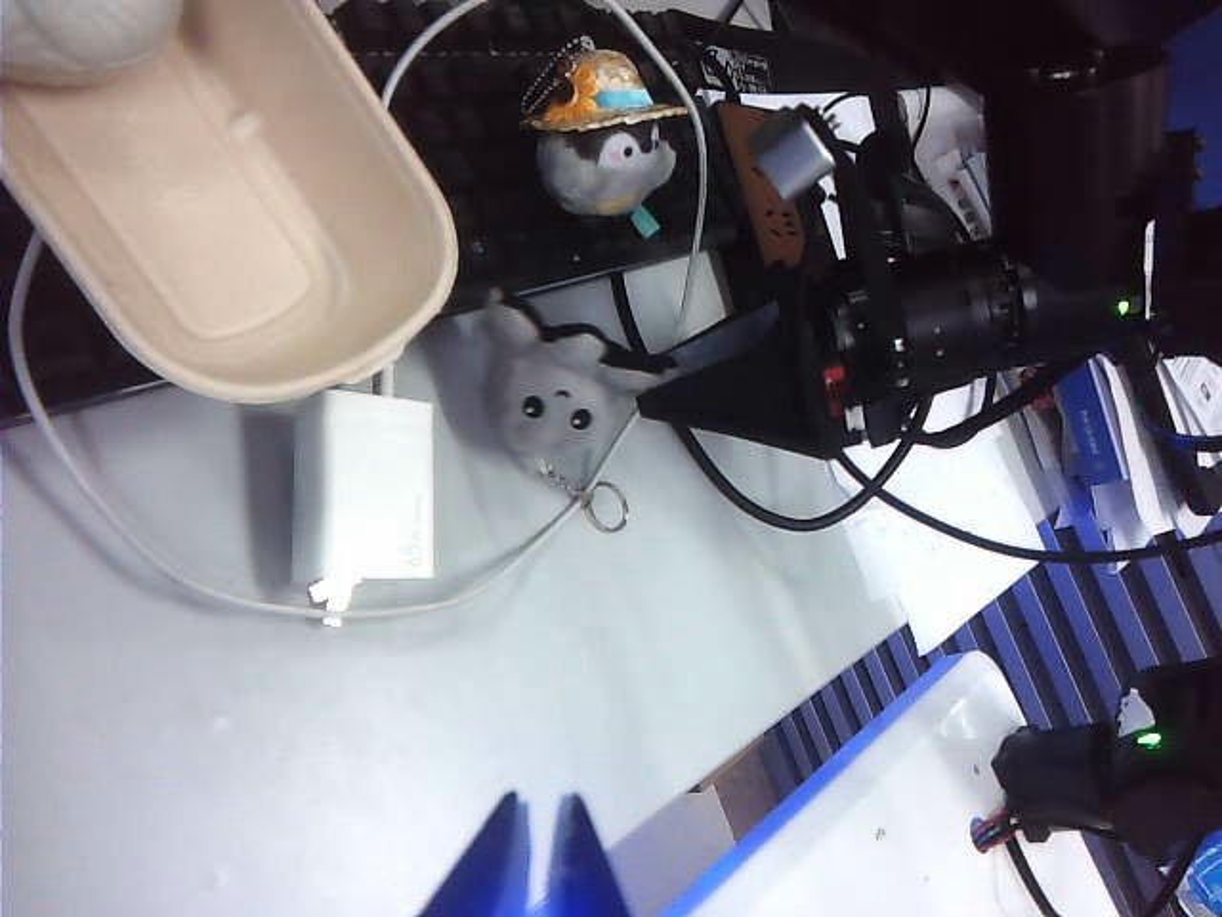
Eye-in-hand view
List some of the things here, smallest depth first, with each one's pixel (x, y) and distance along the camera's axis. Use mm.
1. beige plastic container: [237, 205], 299 mm
2. white power adapter: [363, 463], 307 mm
3. penguin plush keychain: [604, 146], 376 mm
4. gray plush keychain: [611, 170], 380 mm
5. black keyboard: [457, 104], 384 mm
6. gray plush keychain: [558, 398], 384 mm
7. white paper sheet: [938, 581], 586 mm

